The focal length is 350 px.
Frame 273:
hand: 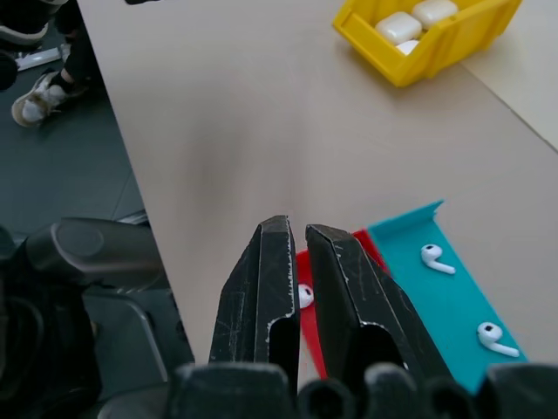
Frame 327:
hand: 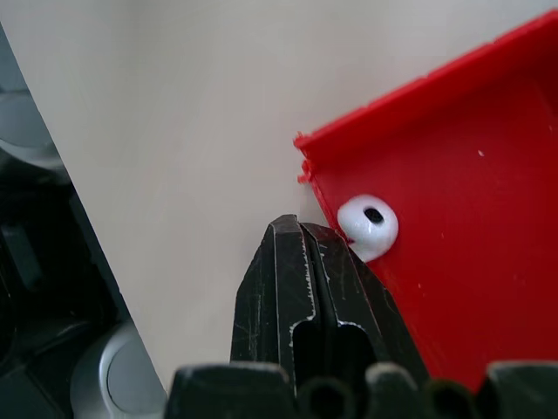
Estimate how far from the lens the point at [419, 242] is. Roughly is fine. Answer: ~0.10 meters.
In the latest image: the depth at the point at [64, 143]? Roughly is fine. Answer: ~0.14 meters.
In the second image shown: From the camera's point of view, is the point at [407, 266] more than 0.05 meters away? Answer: Yes.
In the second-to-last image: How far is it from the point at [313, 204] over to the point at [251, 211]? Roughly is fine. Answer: ~0.06 meters.
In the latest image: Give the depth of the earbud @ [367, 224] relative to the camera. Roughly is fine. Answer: ~0.10 meters.
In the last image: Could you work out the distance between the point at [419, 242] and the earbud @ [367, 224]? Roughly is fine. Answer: ~0.02 meters.
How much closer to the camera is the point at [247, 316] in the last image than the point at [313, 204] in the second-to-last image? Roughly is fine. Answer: 0.25 meters.
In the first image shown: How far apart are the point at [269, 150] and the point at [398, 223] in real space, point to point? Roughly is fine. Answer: ~0.14 meters.
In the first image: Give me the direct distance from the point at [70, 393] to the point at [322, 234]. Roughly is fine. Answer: ~0.43 meters.
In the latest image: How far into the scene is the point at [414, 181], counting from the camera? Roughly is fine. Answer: ~0.11 meters.
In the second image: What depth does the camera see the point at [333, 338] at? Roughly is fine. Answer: ~0.06 meters.
